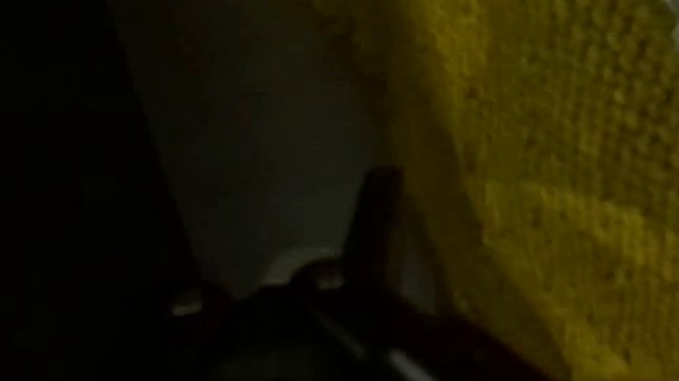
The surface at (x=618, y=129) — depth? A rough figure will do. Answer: 0.14m
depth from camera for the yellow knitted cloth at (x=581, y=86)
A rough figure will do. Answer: 0.15m
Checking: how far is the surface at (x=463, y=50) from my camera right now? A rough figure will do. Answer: 0.17m
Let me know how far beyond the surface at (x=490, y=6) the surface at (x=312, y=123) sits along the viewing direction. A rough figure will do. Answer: 0.28m
